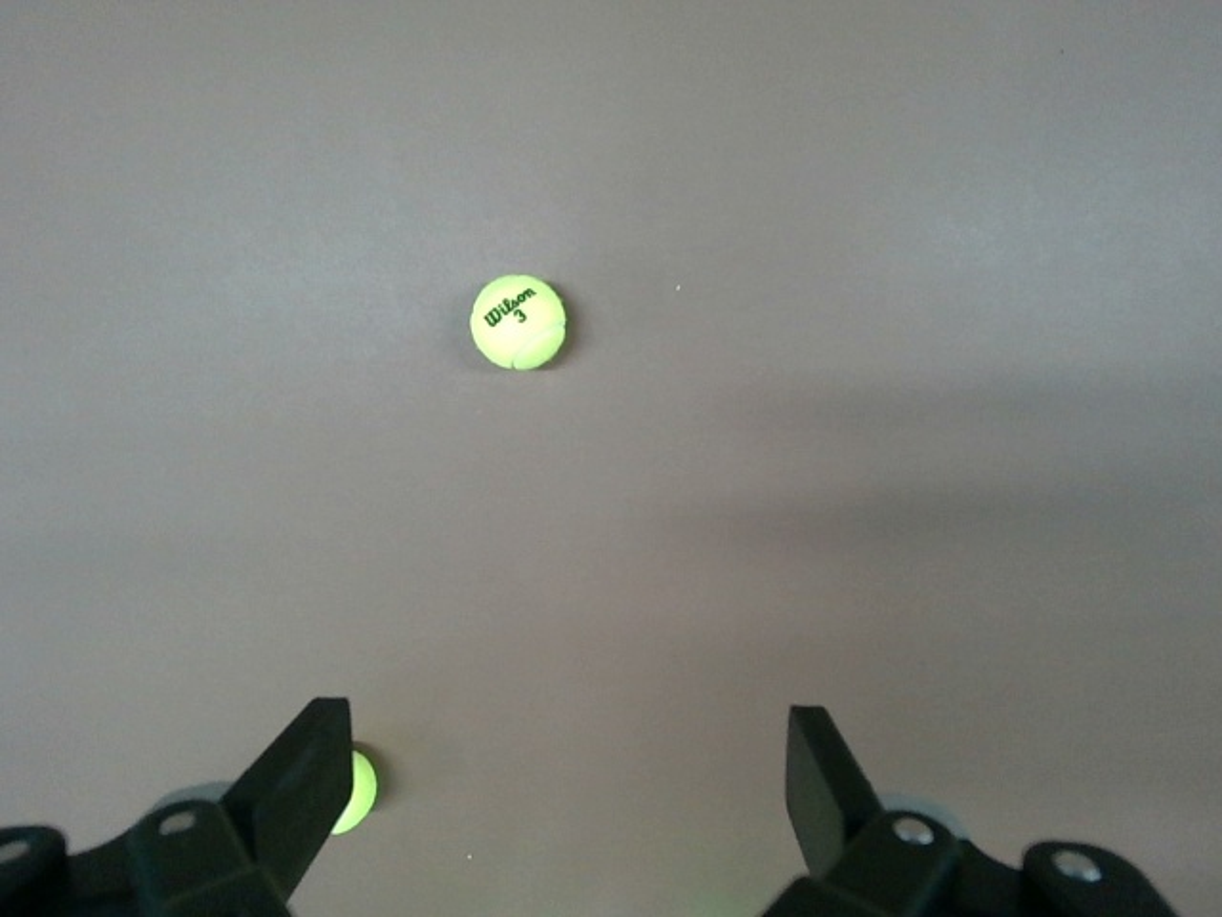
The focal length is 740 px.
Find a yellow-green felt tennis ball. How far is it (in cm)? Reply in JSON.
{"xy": [520, 310], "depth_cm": 51.5}
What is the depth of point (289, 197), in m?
0.563
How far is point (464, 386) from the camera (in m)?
0.586
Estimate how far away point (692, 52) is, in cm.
53.9
